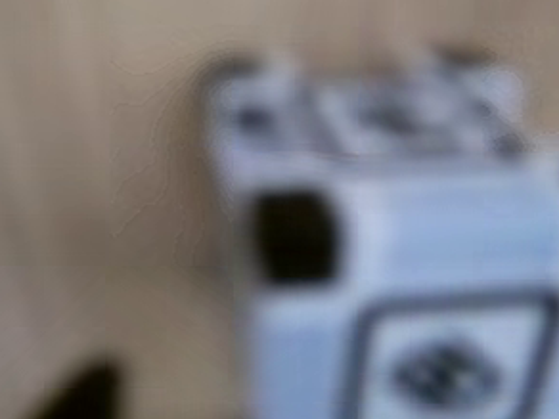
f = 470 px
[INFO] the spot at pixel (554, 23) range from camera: 0.103 meters.
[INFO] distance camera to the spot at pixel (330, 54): 0.104 meters.
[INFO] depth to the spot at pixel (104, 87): 0.107 meters.
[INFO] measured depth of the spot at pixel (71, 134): 0.114 meters.
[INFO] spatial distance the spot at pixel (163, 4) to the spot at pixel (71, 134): 0.043 meters.
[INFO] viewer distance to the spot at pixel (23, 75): 0.104 meters.
